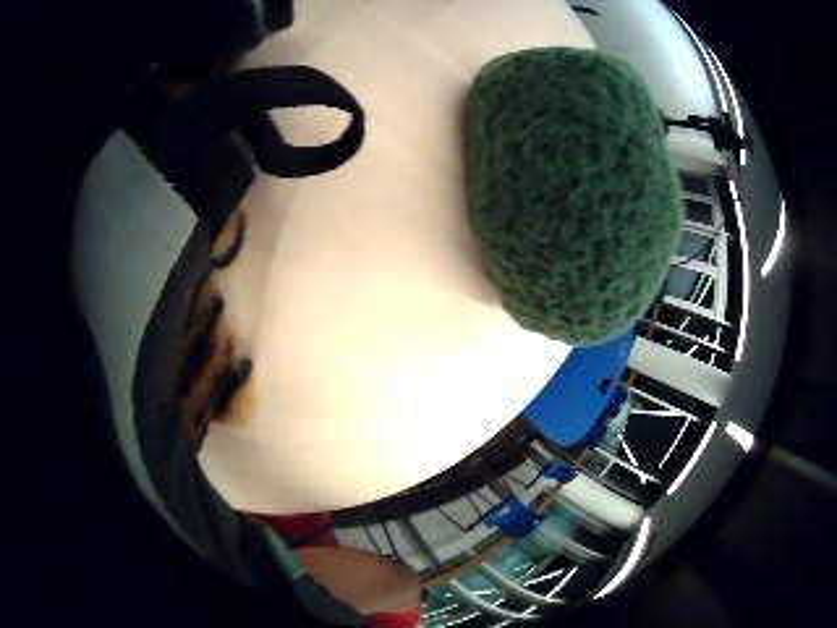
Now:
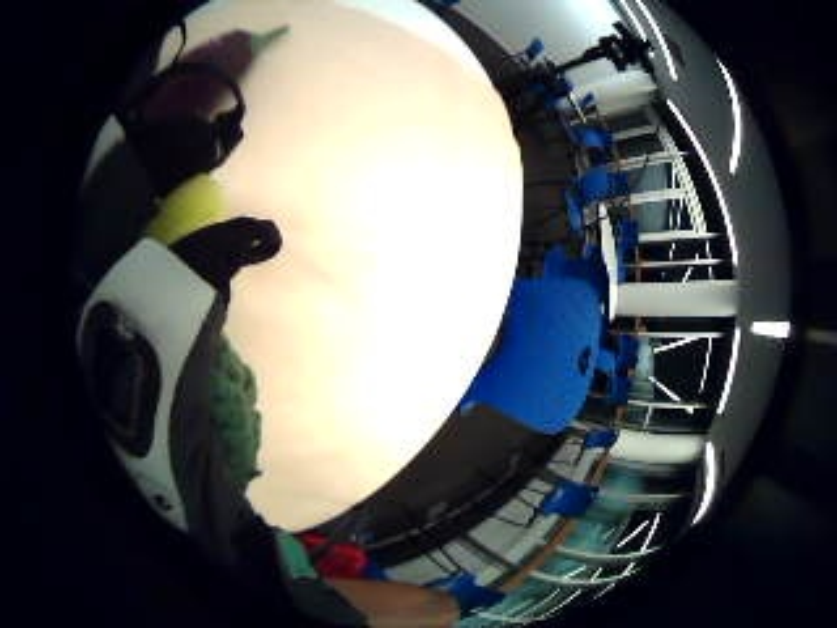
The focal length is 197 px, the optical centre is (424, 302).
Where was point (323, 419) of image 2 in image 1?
[473, 380]
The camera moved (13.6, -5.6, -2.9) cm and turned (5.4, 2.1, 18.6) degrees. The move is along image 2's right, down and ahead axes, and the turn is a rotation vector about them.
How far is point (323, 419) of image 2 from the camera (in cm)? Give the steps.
In image 1: (473, 380)
Lens distortion: too large to triangulate
Estimated depth ~ 14.8 cm
